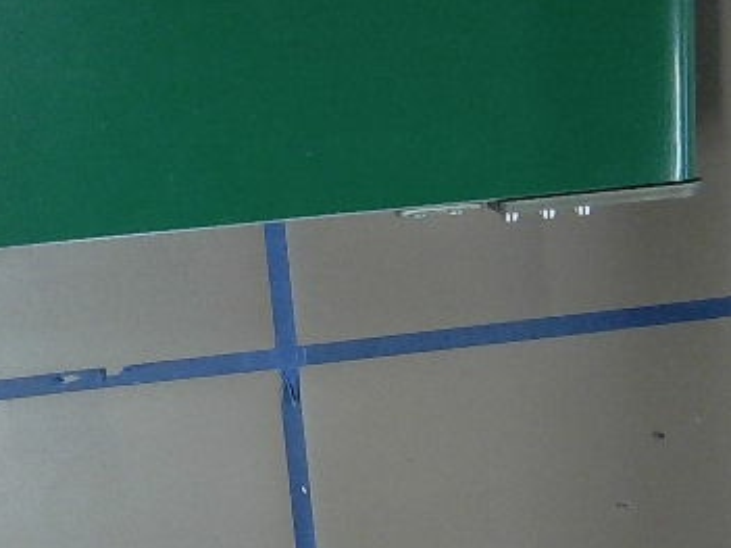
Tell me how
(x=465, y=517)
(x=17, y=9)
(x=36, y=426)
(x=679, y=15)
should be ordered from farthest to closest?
(x=465, y=517) > (x=36, y=426) > (x=679, y=15) > (x=17, y=9)

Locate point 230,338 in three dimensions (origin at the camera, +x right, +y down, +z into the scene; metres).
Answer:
(-0.064, 0.031, 0.456)

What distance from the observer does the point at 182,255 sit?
446 millimetres

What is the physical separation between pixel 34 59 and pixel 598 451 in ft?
1.043

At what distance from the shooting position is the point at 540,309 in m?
0.470

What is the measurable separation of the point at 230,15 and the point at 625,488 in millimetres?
299

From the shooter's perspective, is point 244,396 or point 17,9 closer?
point 17,9

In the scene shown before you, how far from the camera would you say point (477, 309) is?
0.466 meters

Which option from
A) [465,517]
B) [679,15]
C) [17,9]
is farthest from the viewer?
[465,517]

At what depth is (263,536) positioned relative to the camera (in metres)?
0.477

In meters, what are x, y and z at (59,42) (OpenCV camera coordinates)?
(-0.115, -0.088, 0.360)

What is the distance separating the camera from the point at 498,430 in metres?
0.478

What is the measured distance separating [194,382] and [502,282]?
15.4cm

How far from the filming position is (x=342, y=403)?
46.8 centimetres

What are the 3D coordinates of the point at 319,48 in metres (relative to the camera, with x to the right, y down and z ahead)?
(-0.018, -0.085, 0.370)

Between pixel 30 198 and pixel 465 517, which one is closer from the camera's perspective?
pixel 30 198

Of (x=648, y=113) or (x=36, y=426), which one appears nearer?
(x=648, y=113)

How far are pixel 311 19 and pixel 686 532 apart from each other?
316mm

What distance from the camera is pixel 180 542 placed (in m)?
0.473

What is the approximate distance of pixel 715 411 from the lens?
488 mm

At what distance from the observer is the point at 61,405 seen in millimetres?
454

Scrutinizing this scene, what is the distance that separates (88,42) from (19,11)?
0.028 m

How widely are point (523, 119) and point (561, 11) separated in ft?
0.137
